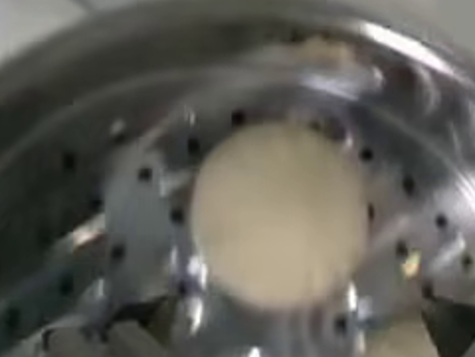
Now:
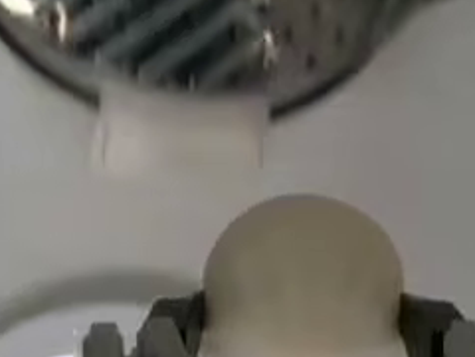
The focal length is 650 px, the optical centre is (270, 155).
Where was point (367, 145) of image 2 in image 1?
out of view
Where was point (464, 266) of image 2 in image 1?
out of view
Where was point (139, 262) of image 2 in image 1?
out of view
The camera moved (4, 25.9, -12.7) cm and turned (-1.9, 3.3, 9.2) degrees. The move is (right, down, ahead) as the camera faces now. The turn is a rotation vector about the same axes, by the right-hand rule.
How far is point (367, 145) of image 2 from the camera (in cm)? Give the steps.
In image 1: out of view, so can't triangulate
Depth ≈ 54.7 cm
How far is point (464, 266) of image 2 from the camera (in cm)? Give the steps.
In image 1: out of view, so can't triangulate
Depth ≈ 54.4 cm
